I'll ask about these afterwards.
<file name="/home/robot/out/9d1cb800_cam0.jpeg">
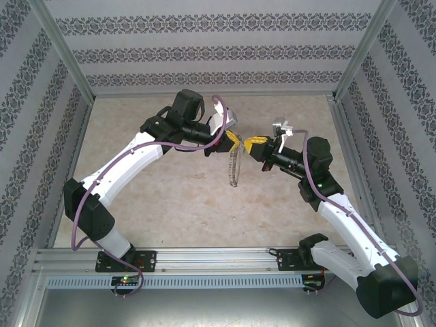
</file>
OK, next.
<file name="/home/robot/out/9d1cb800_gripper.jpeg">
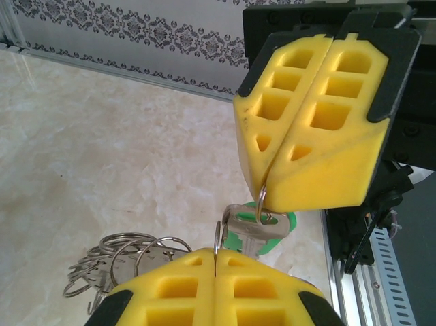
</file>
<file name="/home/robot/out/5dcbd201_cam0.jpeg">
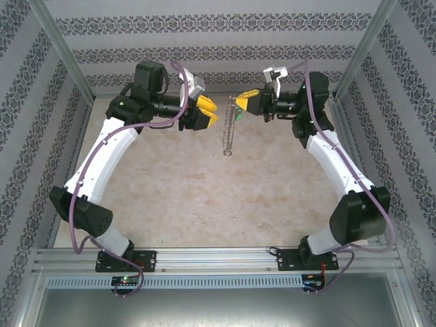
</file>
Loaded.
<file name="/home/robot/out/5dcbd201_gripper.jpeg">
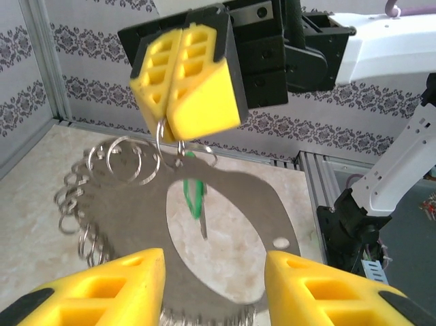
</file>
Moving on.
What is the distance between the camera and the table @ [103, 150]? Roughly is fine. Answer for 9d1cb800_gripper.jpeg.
472 mm.
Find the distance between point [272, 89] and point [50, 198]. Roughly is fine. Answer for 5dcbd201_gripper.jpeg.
554 mm.
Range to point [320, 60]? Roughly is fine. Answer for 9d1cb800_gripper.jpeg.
93 mm.
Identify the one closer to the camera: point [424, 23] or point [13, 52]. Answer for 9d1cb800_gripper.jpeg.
Point [424, 23].
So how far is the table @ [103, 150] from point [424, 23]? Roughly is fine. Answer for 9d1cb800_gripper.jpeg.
461 mm.
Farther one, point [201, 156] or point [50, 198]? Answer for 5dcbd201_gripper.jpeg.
Point [201, 156].
